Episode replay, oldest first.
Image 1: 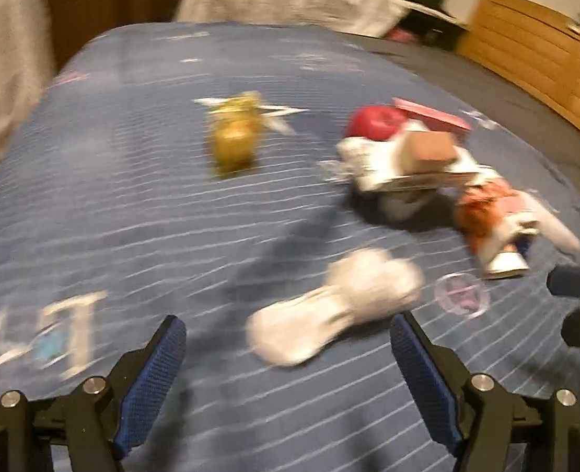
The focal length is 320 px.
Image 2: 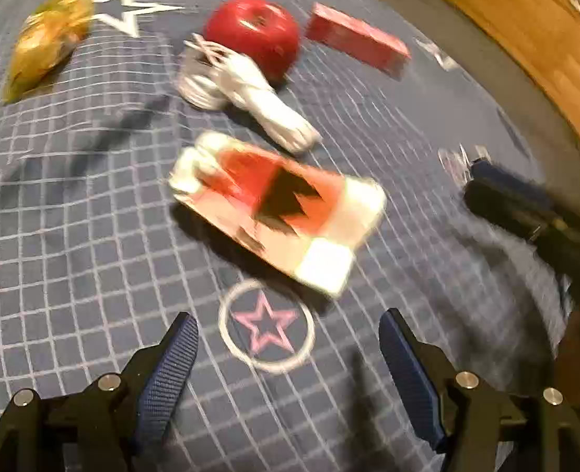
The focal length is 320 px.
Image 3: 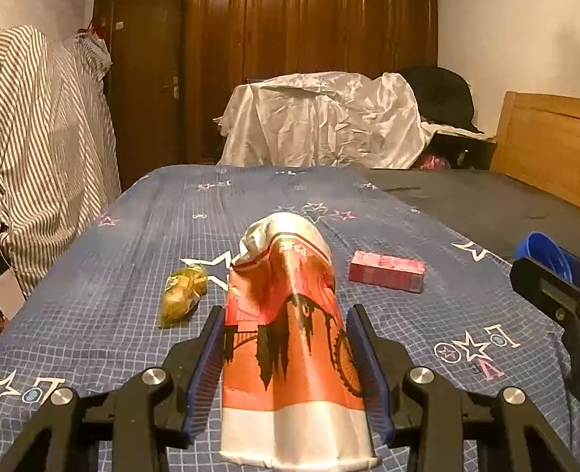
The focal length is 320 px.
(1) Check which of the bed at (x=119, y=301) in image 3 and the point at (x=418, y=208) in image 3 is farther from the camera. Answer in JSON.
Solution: {"answer": "point at (x=418, y=208) in image 3"}
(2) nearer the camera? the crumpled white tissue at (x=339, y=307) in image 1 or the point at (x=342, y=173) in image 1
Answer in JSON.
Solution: {"answer": "crumpled white tissue at (x=339, y=307) in image 1"}
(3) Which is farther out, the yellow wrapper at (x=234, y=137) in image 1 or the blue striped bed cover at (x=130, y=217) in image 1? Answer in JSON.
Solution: {"answer": "yellow wrapper"}
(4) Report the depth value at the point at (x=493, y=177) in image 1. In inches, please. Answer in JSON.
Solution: {"answer_in": 10.8}
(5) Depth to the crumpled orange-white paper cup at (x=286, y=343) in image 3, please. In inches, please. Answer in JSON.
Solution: {"answer_in": 3.5}
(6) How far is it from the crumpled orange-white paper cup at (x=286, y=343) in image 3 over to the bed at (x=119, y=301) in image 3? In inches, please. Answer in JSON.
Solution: {"answer_in": 16.8}
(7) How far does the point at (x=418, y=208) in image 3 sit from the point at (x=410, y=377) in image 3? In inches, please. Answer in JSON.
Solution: {"answer_in": 36.9}
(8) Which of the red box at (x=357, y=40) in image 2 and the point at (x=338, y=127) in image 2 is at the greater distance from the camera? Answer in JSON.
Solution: {"answer": "red box at (x=357, y=40) in image 2"}
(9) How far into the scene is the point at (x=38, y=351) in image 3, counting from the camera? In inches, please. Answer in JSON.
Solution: {"answer_in": 11.7}
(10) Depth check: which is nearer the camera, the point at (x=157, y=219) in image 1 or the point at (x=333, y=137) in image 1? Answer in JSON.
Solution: {"answer": "point at (x=157, y=219) in image 1"}
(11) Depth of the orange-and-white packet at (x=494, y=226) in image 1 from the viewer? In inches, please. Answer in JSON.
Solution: {"answer_in": 9.1}
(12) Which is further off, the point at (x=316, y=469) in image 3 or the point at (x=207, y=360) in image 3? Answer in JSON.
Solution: {"answer": "point at (x=207, y=360) in image 3"}
